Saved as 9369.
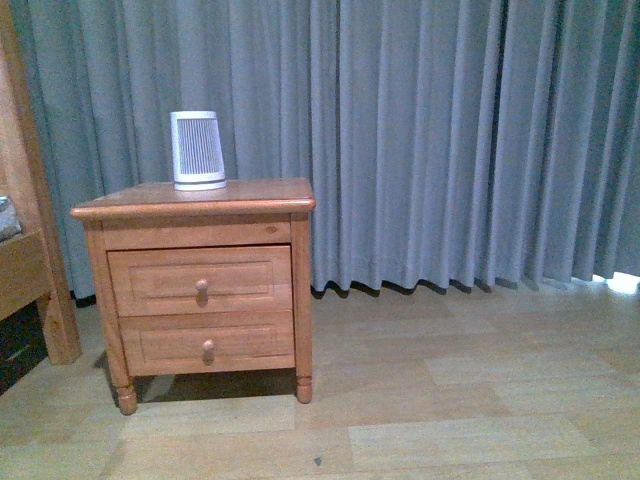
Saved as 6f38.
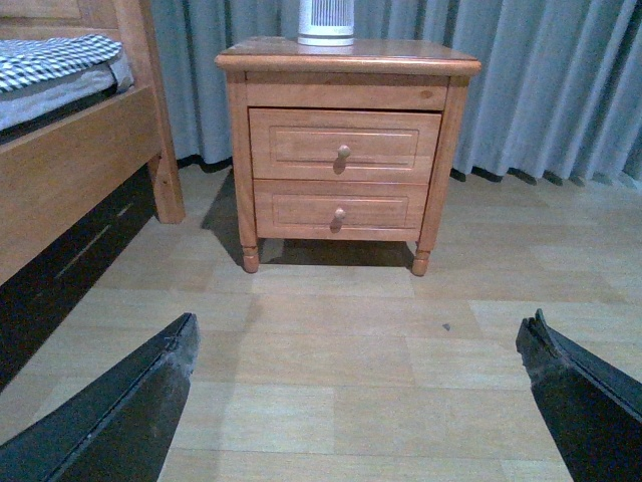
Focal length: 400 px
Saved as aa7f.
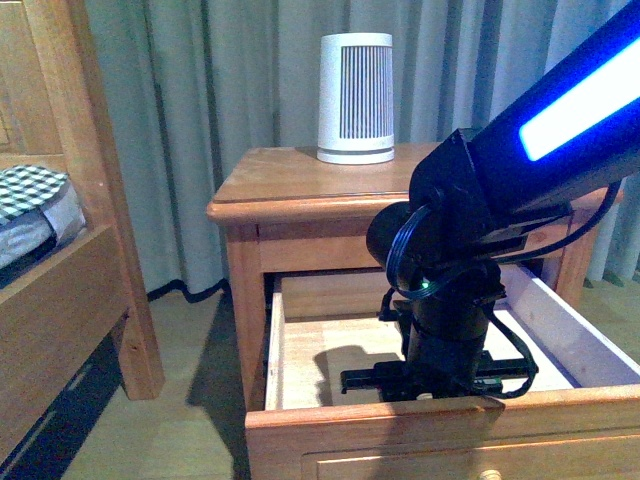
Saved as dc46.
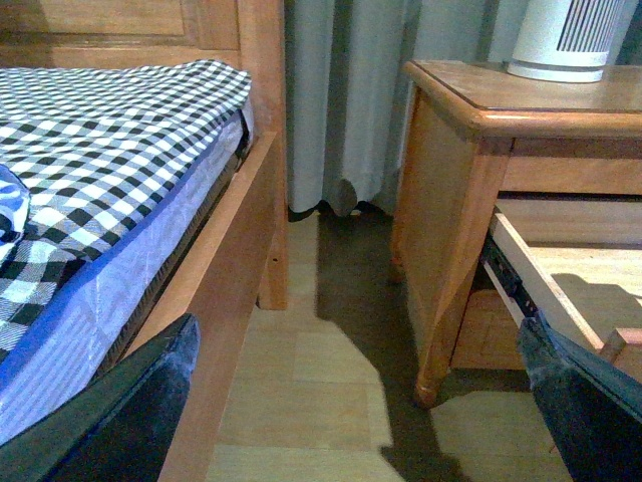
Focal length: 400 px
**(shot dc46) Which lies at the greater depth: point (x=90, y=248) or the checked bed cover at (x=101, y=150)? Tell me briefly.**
The checked bed cover at (x=101, y=150) is the more distant one.

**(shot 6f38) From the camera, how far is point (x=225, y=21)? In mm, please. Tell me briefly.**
Approximately 1117 mm.

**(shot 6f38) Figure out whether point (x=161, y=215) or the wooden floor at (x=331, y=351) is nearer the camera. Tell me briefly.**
It's the wooden floor at (x=331, y=351).

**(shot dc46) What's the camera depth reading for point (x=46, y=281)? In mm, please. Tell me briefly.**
Roughly 183 mm.

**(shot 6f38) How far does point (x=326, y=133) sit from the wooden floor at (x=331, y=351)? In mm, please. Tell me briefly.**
Straight line: 421 mm.

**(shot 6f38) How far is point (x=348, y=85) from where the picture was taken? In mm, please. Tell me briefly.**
I'd say 735 mm.

